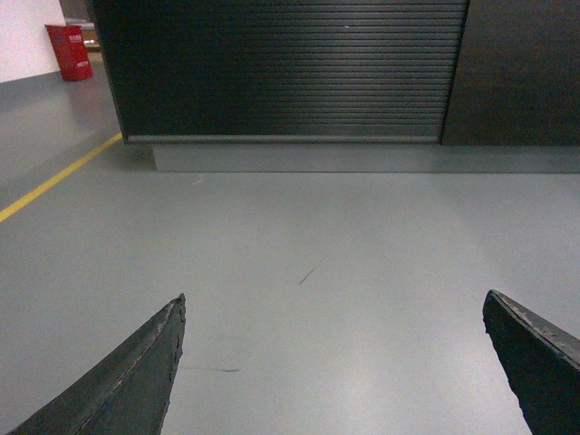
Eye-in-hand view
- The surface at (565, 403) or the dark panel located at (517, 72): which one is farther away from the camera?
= dark panel located at (517, 72)
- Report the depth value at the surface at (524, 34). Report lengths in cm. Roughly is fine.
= 127
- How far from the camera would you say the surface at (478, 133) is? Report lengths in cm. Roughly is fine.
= 144
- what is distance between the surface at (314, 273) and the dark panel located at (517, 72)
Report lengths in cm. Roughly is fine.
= 107
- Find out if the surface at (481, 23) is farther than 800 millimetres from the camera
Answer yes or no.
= Yes
